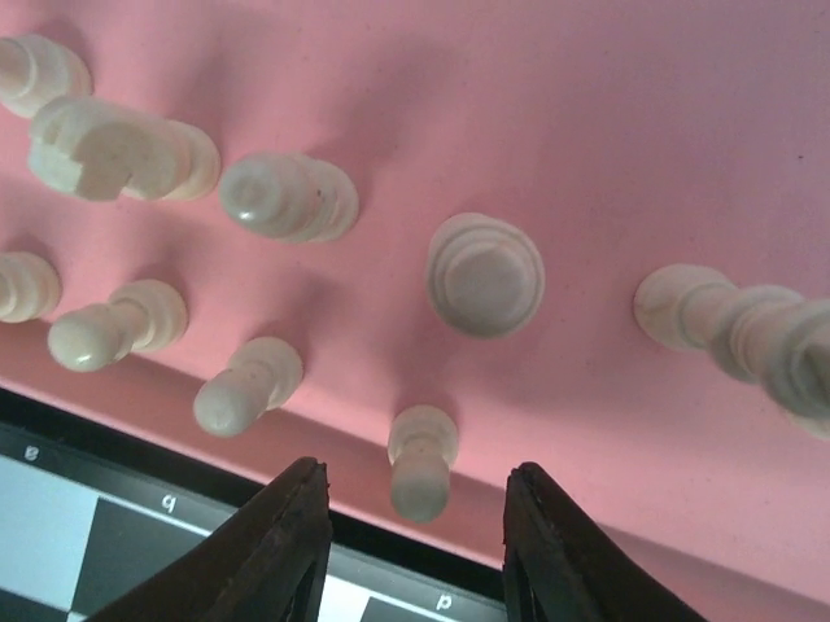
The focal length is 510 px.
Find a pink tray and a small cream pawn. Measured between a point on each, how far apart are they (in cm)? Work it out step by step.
Pink tray: pixel (646, 135), depth: about 10.2 cm
Small cream pawn: pixel (263, 375), depth: about 10.1 cm
Difference across the image: about 9.1 cm
Depth difference = 10.2 - 10.1 = 0.1 cm
Straight-line distance = sqrt(difference across the image^2 + depth difference^2) = sqrt(9.1^2 + 0.1^2) = 9.1 cm
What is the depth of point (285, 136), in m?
0.11
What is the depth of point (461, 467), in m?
0.12
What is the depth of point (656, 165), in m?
0.10
